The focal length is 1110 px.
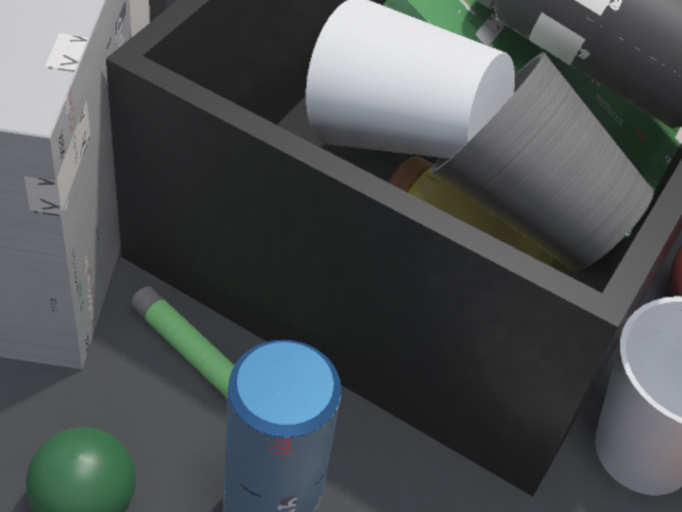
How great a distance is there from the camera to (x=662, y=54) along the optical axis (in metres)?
0.626

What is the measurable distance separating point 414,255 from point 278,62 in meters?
0.252

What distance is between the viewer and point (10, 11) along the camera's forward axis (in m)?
0.569

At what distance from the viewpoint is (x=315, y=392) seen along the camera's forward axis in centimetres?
51.9

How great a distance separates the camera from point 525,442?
24.21 inches

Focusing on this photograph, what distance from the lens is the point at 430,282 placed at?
22.36 inches

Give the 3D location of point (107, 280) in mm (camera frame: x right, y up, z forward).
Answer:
(-148, -16, 705)

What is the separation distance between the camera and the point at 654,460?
61.6 cm

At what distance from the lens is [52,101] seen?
0.532 meters

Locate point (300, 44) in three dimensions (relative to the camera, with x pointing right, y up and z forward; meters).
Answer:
(-0.028, 0.149, 0.780)

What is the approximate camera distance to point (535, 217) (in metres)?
0.601

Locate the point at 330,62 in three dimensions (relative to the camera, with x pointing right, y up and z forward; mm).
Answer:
(-6, 108, 618)

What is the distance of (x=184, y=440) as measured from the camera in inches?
25.46

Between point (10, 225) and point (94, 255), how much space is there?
3.46 inches
